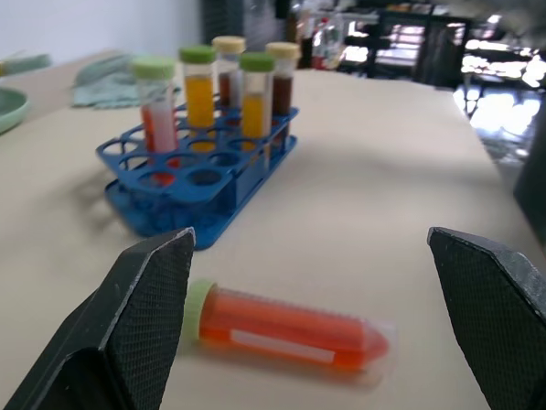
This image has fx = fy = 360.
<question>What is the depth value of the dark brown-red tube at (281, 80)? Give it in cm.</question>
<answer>about 39.6 centimetres</answer>
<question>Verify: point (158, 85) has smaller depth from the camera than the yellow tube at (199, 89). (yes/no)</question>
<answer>yes</answer>
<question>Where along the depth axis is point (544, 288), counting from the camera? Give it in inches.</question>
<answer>about 2.5 inches</answer>
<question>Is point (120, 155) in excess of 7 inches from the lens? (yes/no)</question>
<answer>yes</answer>
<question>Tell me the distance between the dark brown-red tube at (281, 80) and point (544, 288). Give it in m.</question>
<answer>about 0.367 metres</answer>
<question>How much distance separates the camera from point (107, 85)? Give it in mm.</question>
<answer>about 585 millimetres</answer>
